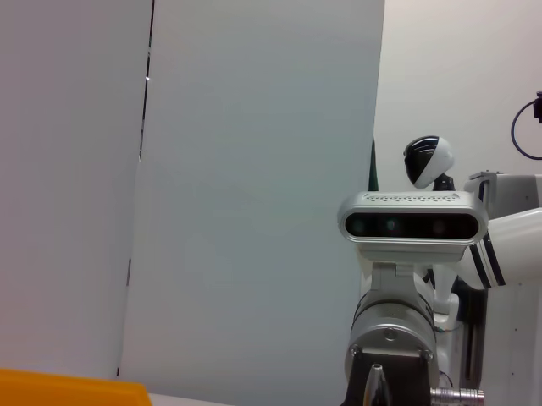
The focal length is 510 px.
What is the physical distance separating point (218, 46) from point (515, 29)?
2.54 m

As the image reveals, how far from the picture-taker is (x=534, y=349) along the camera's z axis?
1.90 metres

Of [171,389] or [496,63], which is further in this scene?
[496,63]

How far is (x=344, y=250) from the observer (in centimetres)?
88.8

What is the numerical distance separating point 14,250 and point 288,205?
446 millimetres

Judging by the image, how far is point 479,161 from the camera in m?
2.77

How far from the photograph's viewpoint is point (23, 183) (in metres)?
0.60

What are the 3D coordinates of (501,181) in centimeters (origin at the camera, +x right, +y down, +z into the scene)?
(89.2, -9.0, 196.4)

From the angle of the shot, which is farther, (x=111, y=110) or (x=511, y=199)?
(x=511, y=199)

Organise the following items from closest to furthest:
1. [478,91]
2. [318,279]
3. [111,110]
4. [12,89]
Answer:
[12,89]
[111,110]
[318,279]
[478,91]

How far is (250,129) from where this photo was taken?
0.90 metres

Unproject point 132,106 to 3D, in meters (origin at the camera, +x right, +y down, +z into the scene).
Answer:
(-0.220, -0.163, 0.857)

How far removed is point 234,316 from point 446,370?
4.065 ft

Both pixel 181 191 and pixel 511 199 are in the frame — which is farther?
pixel 511 199

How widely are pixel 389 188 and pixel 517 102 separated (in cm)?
84.2

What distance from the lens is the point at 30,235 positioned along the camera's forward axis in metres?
0.61

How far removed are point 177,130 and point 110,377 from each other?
1.406 ft

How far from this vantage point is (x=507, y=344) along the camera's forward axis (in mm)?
1910

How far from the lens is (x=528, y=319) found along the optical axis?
6.277 ft

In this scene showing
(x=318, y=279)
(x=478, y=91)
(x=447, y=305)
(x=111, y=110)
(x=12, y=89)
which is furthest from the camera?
(x=478, y=91)

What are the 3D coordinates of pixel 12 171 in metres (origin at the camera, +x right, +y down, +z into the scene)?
(-0.280, -0.038, 0.576)

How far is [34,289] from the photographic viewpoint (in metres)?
0.63

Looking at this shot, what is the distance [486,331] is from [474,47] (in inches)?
65.24
